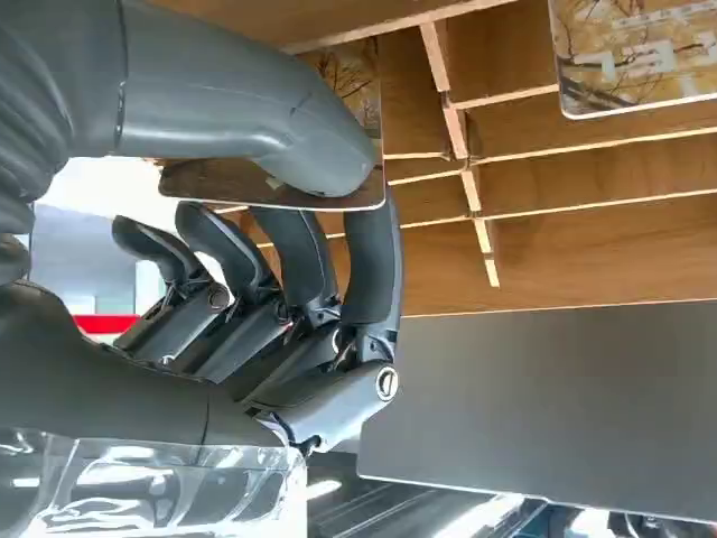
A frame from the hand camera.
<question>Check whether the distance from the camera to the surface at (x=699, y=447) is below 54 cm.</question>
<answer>yes</answer>
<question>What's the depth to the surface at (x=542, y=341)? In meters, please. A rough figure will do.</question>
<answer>0.28 m</answer>
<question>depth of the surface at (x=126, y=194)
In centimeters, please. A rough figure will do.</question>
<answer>43 cm</answer>
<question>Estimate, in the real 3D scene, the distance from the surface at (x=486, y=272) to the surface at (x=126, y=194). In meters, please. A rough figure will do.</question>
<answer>0.33 m</answer>
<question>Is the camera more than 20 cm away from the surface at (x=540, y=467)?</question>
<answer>yes</answer>
